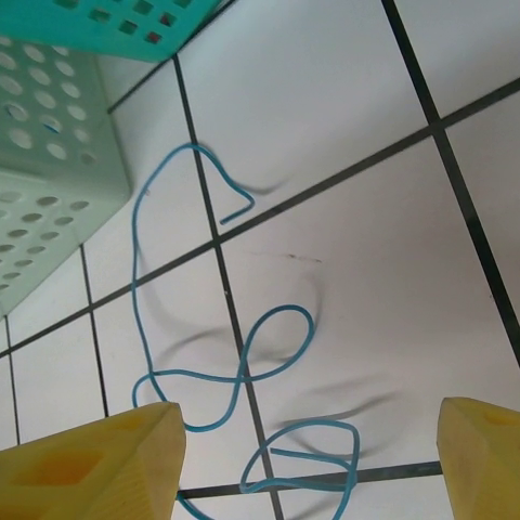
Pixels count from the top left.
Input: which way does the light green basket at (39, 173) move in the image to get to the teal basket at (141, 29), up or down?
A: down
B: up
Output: B
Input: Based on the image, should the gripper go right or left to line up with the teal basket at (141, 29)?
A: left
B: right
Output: A
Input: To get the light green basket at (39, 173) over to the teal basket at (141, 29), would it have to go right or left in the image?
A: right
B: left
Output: A
